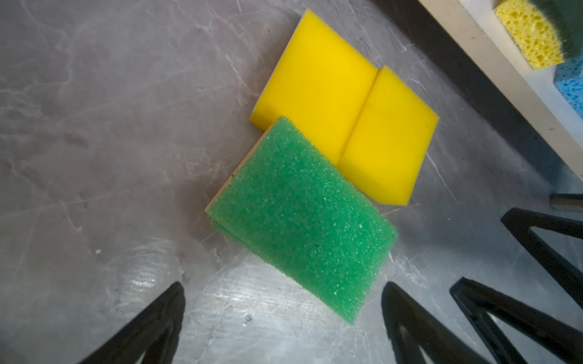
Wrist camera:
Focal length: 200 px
> Listing them left to right as the camera sees them, which should I name first, the yellow sponge near x=381, y=160 or the dark-green sponge near x=288, y=206?
the dark-green sponge
> To push the yellow sponge near x=381, y=160 toward the dark-green sponge near x=288, y=206, which side of the yellow sponge near x=381, y=160 does my hand go on, right or left, from the camera's view?
right
